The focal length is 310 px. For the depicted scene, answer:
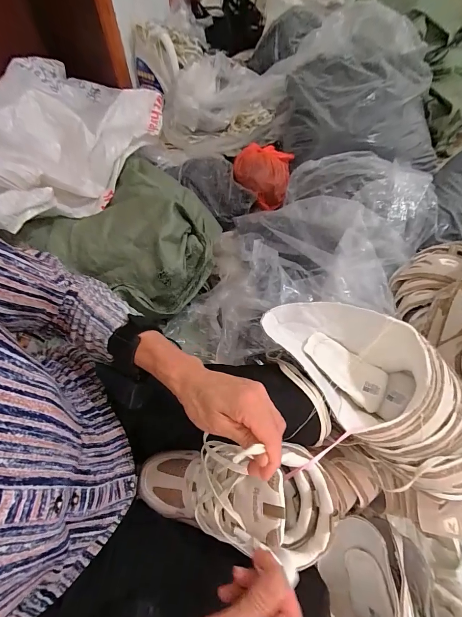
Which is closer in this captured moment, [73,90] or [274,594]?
[274,594]

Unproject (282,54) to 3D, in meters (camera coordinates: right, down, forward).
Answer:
(0.182, -0.907, 1.268)

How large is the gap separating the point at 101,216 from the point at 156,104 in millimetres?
497

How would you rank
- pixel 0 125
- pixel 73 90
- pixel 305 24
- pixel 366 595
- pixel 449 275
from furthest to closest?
pixel 305 24
pixel 73 90
pixel 0 125
pixel 449 275
pixel 366 595

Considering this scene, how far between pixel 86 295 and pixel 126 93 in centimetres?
96.4

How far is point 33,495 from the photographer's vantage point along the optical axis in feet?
0.711

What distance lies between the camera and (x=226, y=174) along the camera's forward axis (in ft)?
3.388

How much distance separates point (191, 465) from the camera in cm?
37.8

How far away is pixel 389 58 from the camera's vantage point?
1.145 m

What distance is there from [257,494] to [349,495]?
242 mm

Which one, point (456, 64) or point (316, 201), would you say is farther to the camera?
point (456, 64)

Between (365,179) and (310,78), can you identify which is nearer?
(365,179)

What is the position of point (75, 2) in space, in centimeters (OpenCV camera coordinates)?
(-46.2, -88.3, 102.3)

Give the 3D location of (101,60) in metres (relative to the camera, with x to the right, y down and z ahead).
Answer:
(-0.438, -0.811, 1.142)

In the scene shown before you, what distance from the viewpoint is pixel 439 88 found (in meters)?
1.194

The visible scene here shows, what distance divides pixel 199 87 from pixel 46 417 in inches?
50.36

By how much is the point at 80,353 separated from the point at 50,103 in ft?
2.472

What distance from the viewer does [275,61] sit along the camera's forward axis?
1.288 metres

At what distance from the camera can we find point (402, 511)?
1.493 ft

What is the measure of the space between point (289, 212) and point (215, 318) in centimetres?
33.8

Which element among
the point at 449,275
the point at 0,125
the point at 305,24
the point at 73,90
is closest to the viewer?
the point at 449,275

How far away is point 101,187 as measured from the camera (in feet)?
3.028

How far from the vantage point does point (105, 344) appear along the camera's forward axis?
0.339 meters
